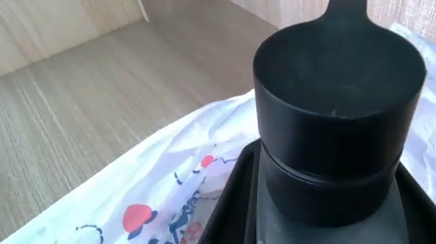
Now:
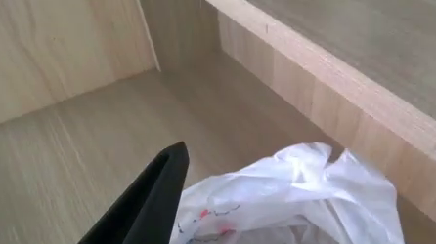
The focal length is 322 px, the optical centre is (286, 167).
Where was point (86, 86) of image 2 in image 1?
[63, 43]
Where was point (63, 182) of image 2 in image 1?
[37, 146]
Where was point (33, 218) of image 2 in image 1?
[1, 189]
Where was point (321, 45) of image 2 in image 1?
out of view
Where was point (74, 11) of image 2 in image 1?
out of view
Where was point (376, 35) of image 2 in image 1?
out of view
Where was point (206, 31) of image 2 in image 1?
out of view
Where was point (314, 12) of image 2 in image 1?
out of view
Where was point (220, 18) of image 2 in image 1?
out of view
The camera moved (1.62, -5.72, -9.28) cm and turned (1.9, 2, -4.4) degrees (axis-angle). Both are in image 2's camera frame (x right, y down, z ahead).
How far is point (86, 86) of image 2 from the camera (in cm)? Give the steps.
In image 1: (63, 43)
Lens distortion: small
With the camera's turn undone = (63, 43) rotated by (-1.9, -2, 4.4) degrees = (59, 35)
Parallax in y = 35 − 86 = -51 px
Pixels from centre = 35 − 167 = -132 px
Depth = (focal length × move down − pixels from centre × move ahead) ÷ parallax = (322 × (-5.72) − (-132) × (-9.28)) ÷ (-51) = (-1841.84 − 1224.96) ÷ (-51) = -3066.8 ÷ (-51) = 60.1 cm
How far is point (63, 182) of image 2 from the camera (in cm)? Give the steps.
In image 1: (37, 146)
Lens distortion: small
With the camera's turn undone = (37, 146) rotated by (-1.9, -2, 4.4) degrees = (21, 136)
Parallax in y = 136 − 182 = -46 px
Pixels from centre = 136 − 167 = -31 px
Depth = (focal length × move down − pixels from centre × move ahead) ÷ parallax = (322 × (-5.72) − (-31) × (-9.28)) ÷ (-46) = (-1841.84 − 287.68) ÷ (-46) = -2129.52 ÷ (-46) = 46.3 cm
